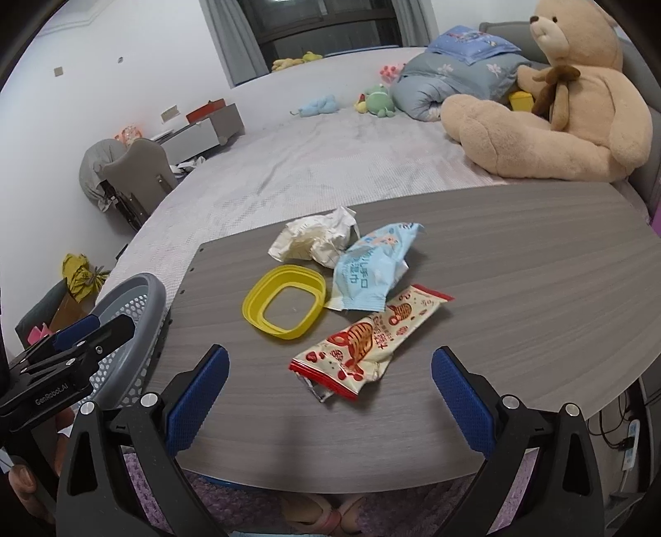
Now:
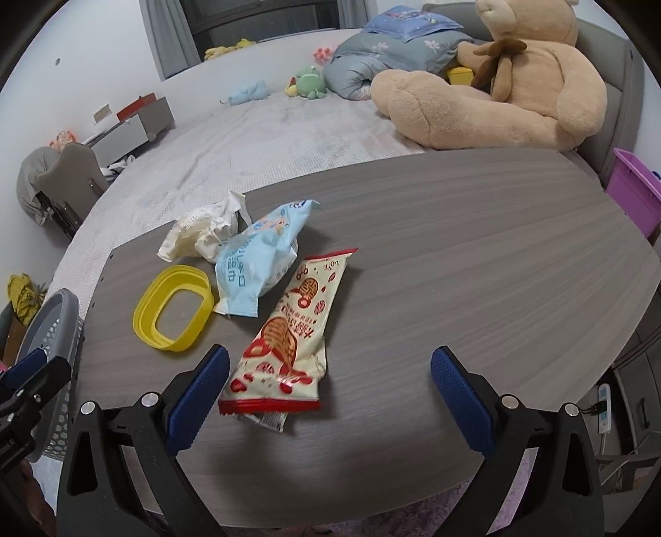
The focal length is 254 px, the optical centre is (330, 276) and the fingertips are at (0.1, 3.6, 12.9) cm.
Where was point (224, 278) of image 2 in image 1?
[345, 280]
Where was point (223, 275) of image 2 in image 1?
[344, 278]
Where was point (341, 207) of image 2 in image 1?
[432, 230]
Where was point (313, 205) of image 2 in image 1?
[419, 228]
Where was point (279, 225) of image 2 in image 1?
[390, 241]
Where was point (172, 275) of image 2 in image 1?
[282, 273]
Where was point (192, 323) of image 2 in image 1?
[309, 315]
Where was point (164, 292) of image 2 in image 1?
[272, 287]
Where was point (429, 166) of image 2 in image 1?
[501, 198]
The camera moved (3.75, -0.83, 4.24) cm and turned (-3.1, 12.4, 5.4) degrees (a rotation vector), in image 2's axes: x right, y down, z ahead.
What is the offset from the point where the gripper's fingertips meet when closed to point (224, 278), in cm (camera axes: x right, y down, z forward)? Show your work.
In image 1: (345, 280)
Lens distortion: too large to triangulate
Estimated depth ≈ 15.5 cm
Right of the camera ≈ -6.9 cm
Down from the camera ≈ 0.1 cm
Offset = (right, down, depth) − fingertips = (-6.9, 0.1, 15.5) − (0.1, 3.6, 12.9) = (-7.0, -3.5, 2.6) cm
Would the fingertips close on that exact spot? no
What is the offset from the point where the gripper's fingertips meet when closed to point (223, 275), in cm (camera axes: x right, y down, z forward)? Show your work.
In image 1: (344, 278)
Lens distortion: too large to triangulate
Estimated depth ≈ 15.6 cm
Right of the camera ≈ -7.0 cm
Down from the camera ≈ -0.1 cm
Offset = (right, down, depth) − fingertips = (-7.0, -0.1, 15.6) − (0.1, 3.6, 12.9) = (-7.1, -3.7, 2.7) cm
Would the fingertips close on that exact spot? no
